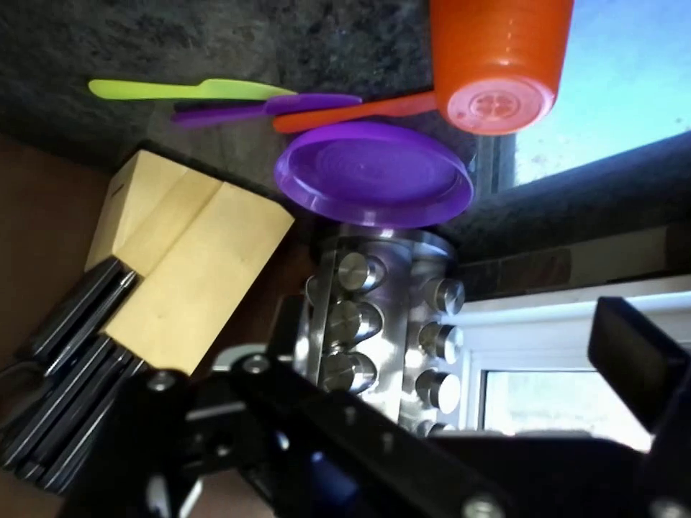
camera range to point (397, 94) ... 40.0 cm
greater camera distance (point (536, 406), point (51, 240)) ... Point (536, 406)
distance camera to point (563, 142) ... 43.1 cm
distance camera to point (270, 203) ... 60.9 cm
distance between point (51, 240) and point (536, 406) ... 62.3 cm
